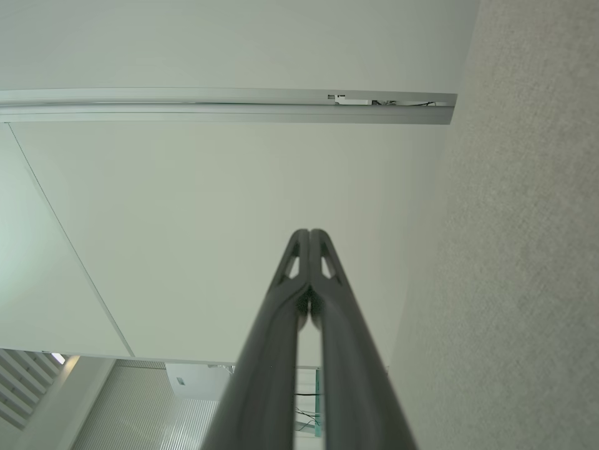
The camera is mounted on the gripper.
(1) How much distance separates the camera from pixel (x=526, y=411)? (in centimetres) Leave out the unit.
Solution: 19.3
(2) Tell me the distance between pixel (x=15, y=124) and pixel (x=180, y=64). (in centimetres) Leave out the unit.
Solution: 44.5
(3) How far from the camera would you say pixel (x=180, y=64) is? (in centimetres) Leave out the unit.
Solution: 62.2
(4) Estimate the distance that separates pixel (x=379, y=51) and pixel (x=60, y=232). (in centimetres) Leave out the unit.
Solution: 95.7
